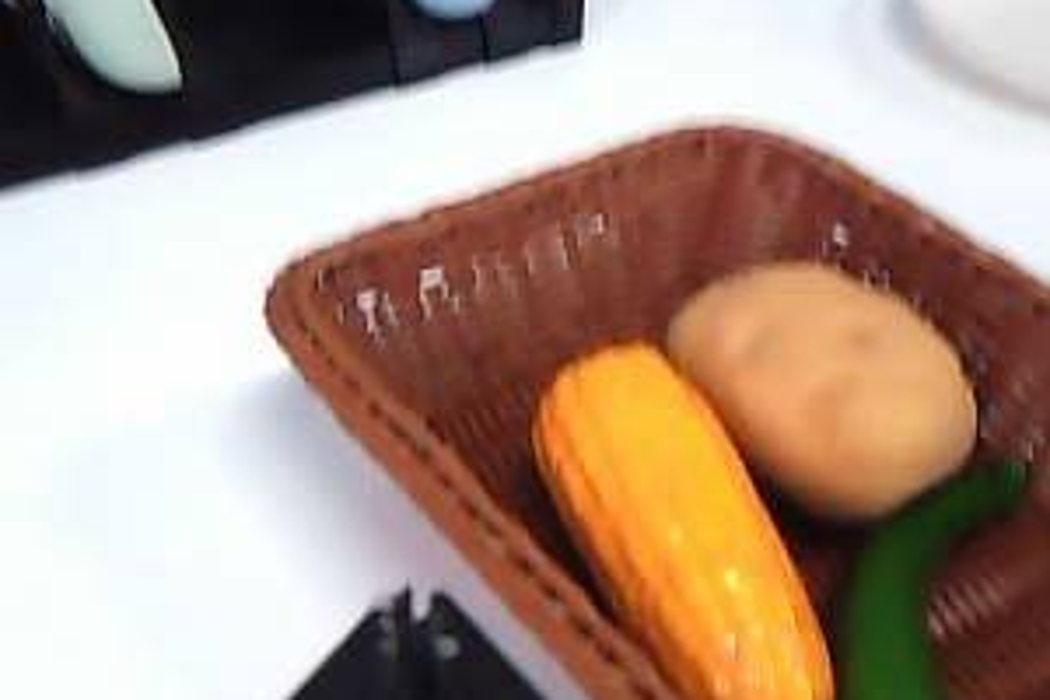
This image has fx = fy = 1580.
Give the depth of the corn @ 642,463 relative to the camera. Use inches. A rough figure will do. The corn @ 642,463 sits about 15 in away.
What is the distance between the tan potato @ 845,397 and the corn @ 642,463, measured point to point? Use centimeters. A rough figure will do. My estimate is 5 cm.
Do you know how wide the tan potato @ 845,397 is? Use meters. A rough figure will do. Best guess: 0.06 m.
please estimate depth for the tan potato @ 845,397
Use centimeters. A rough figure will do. The camera is 40 cm from the tan potato @ 845,397.
